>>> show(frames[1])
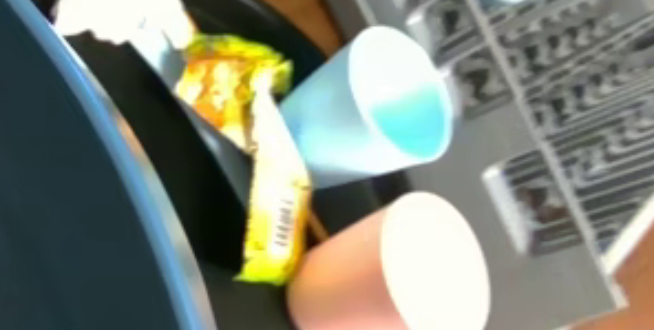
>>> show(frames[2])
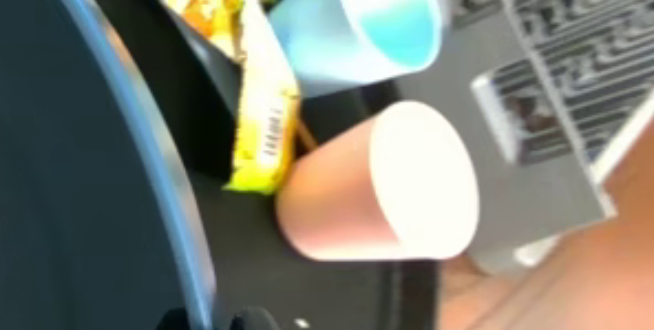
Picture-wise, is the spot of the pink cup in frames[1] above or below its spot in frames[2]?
below
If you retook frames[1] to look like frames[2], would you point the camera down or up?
down
